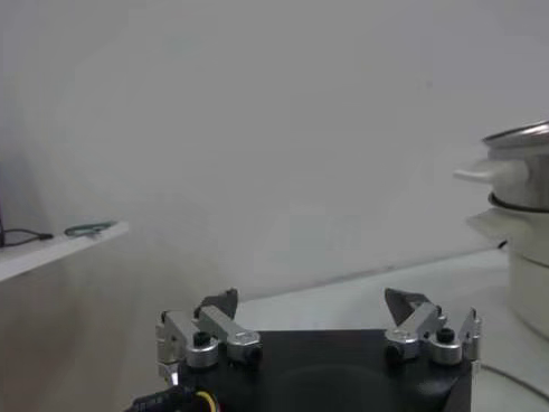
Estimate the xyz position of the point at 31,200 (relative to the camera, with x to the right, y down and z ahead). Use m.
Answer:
(-0.516, -0.010, 0.804)

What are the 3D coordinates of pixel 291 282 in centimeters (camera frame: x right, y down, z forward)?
(3.5, 15.4, 73.8)

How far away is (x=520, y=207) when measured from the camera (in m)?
0.359

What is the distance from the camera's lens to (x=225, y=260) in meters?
0.755

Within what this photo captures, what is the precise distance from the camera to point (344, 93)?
0.675m

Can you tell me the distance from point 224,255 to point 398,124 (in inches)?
16.70

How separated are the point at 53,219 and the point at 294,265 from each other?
0.525 m

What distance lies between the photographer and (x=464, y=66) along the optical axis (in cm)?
63.8

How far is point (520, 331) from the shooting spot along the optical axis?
1.321 ft

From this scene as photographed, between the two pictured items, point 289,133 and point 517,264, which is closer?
point 517,264

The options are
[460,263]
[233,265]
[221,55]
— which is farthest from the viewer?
[233,265]

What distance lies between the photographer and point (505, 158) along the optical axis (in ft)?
1.184

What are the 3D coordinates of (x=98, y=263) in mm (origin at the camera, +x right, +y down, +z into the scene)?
(-373, 123, 799)

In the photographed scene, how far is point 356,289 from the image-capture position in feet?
2.091

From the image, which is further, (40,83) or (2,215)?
(2,215)

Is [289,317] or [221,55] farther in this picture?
[221,55]

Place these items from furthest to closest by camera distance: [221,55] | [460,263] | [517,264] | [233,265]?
[233,265]
[221,55]
[460,263]
[517,264]

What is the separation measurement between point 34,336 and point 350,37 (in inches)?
36.34

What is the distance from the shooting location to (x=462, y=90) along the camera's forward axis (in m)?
0.644

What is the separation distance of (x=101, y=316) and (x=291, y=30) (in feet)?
2.321

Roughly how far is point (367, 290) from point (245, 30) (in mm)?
519

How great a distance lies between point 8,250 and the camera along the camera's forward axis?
23.04 inches

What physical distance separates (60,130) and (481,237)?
0.865 m
